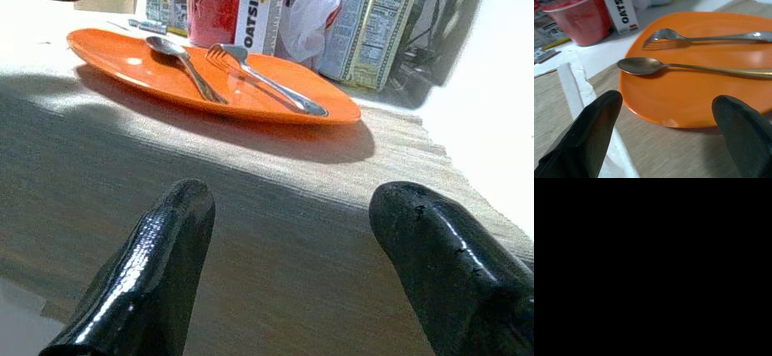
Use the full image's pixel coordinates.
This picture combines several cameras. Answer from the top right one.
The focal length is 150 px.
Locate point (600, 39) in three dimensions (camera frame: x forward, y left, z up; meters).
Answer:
(0.326, 0.116, 0.106)

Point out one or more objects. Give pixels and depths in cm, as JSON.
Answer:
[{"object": "spoon", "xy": [646, 65], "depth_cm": 21.2}]

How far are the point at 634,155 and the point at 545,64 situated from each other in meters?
0.30

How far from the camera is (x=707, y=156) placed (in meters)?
0.13

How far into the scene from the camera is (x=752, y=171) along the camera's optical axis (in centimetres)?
6.5

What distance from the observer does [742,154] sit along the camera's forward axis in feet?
0.23

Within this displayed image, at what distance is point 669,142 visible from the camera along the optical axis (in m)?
0.15

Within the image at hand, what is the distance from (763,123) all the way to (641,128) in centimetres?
12.0

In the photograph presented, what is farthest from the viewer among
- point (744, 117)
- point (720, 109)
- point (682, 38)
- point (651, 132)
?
point (682, 38)

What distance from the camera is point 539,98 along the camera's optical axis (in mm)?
243

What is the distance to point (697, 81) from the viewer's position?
0.18 m

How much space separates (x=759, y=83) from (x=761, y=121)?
0.11m

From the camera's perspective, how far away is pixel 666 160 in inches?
5.33

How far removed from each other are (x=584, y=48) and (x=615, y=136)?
0.24m

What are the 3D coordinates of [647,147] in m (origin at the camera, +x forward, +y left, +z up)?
(0.148, 0.007, -0.058)

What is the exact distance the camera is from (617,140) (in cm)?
16.2

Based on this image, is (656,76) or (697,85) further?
(656,76)

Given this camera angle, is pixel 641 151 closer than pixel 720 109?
No
